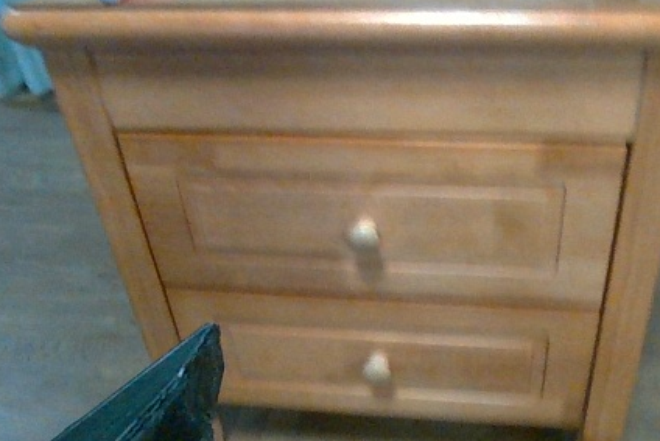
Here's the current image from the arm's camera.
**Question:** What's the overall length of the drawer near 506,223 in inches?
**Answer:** Approx. 14.3in.

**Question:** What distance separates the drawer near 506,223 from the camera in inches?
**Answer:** Approx. 18.2in.

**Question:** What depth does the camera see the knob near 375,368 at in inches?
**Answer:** Approx. 21.4in.

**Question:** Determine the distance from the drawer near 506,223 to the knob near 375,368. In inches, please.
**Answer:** Approx. 7.3in.

